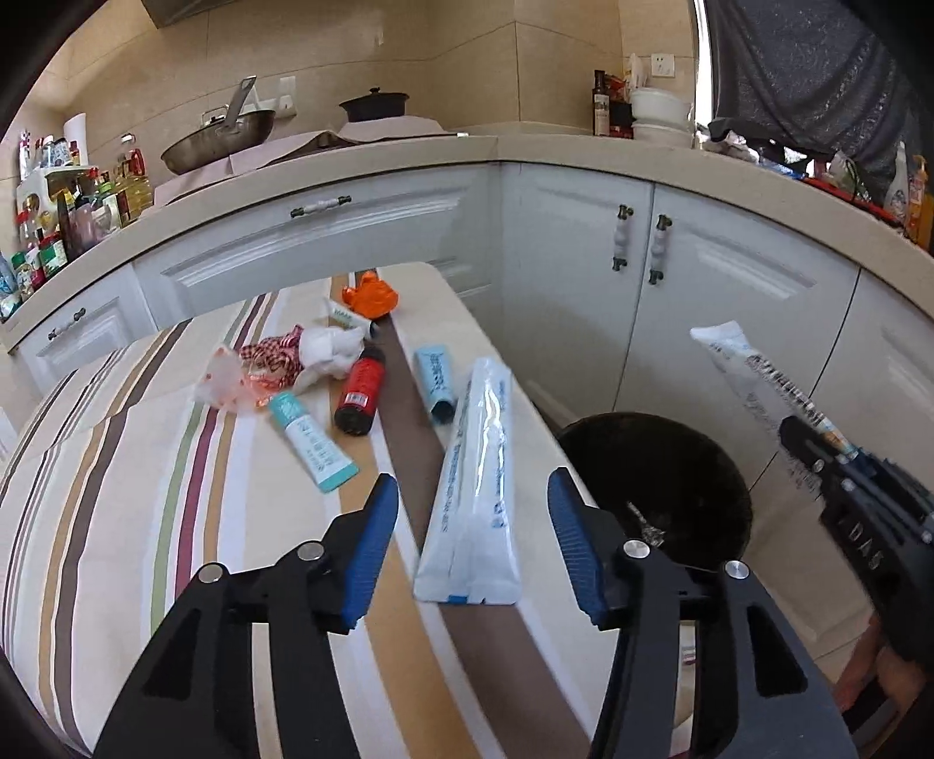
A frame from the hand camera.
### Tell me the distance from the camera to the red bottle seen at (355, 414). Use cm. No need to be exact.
About 20 cm from the camera.

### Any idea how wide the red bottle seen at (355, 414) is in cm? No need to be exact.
2 cm

